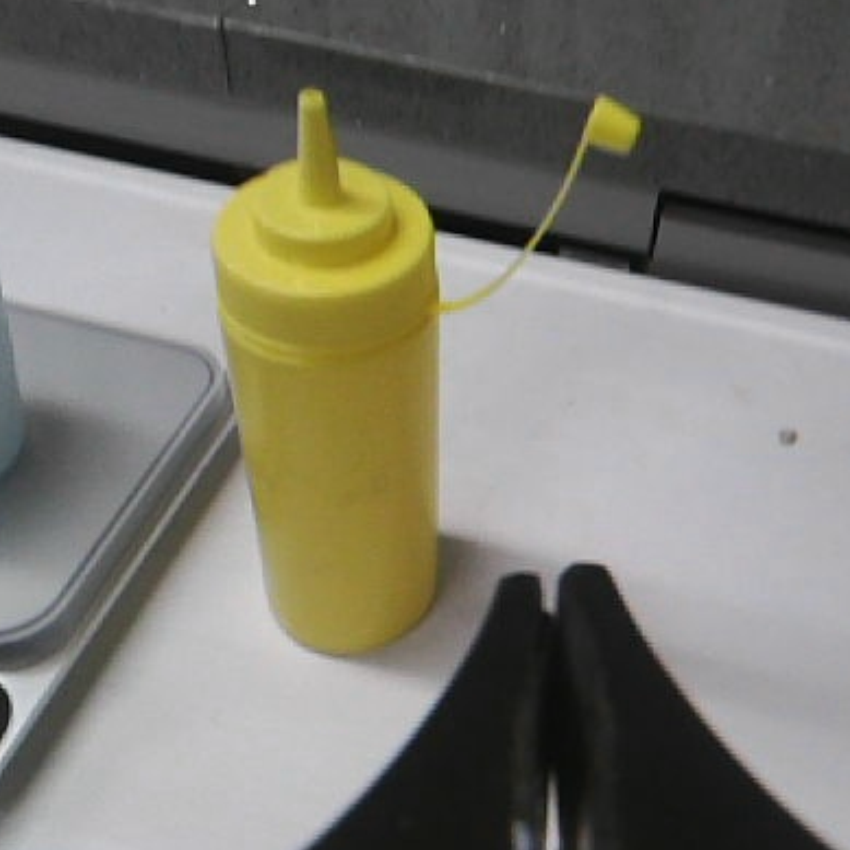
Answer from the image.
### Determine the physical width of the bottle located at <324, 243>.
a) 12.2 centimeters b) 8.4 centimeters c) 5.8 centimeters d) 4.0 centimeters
c

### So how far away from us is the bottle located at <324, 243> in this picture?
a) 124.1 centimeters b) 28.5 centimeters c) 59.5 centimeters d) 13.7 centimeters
b

